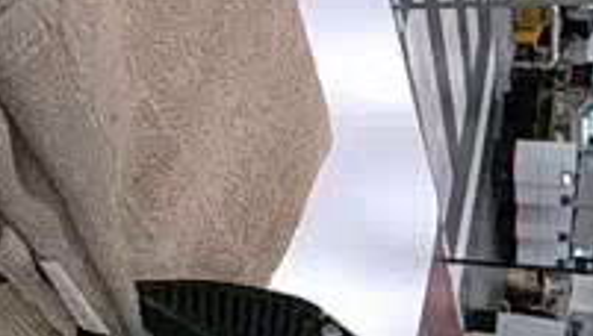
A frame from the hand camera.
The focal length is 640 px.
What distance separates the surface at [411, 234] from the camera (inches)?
29.7 inches

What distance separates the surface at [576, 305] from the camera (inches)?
318.8 inches

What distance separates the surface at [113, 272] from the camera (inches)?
6.6 inches

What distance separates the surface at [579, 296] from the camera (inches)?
317.5 inches

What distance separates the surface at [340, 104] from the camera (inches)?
19.7 inches

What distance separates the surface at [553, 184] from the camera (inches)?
316.9 inches

